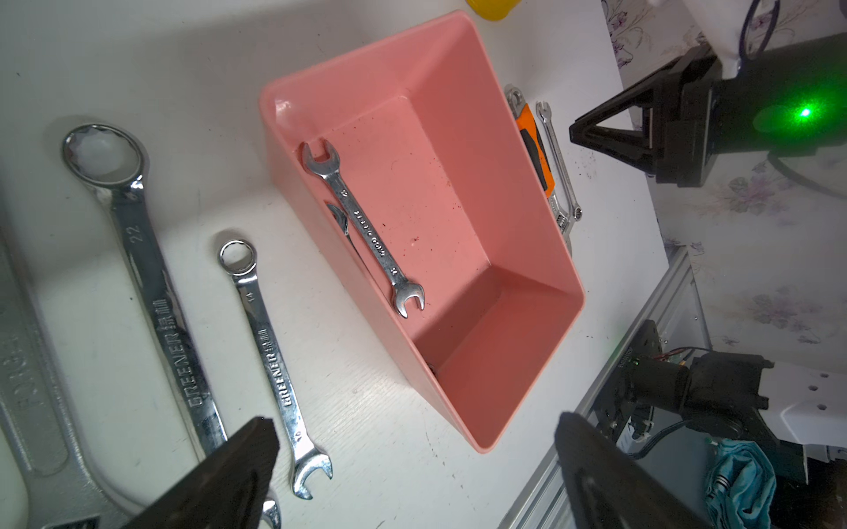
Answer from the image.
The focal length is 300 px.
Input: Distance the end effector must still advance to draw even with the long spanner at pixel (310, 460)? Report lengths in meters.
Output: 0.07 m
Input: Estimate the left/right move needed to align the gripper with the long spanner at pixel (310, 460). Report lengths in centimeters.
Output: 8 cm left
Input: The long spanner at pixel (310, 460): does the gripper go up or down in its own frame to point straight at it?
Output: down
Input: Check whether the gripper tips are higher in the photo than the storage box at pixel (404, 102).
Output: no
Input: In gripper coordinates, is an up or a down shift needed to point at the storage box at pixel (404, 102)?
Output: up
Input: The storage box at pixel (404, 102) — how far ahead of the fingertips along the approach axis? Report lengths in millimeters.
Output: 233 mm
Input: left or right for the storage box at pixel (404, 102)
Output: left
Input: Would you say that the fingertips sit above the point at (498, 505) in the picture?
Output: yes
